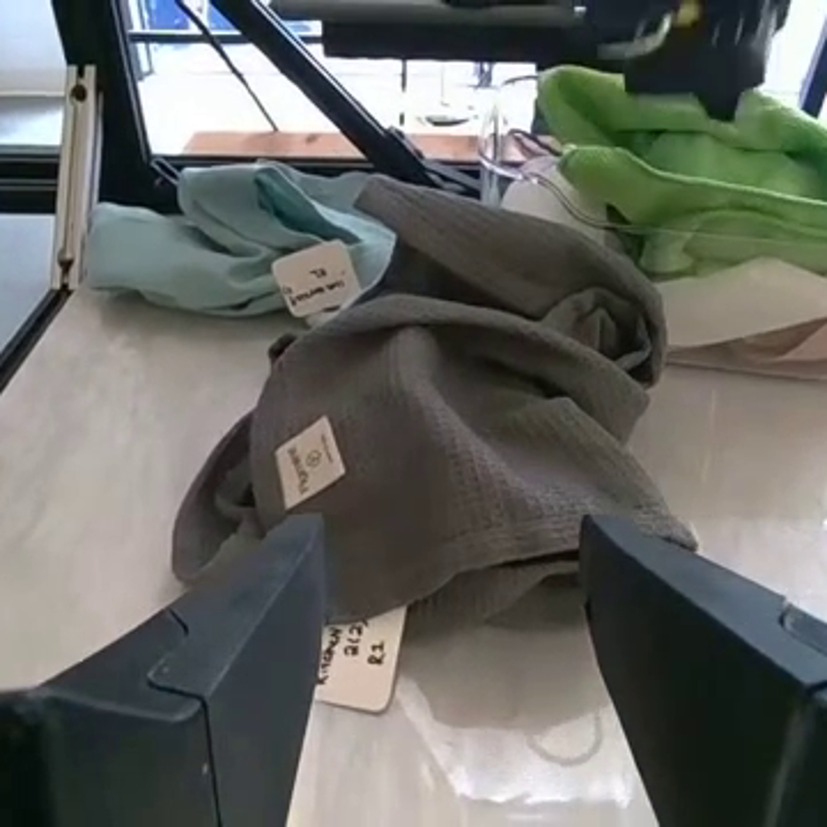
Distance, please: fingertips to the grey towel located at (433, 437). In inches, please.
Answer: 6.1 inches
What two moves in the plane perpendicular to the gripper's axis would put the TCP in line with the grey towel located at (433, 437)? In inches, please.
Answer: right: 0.2 inches / down: 1.7 inches
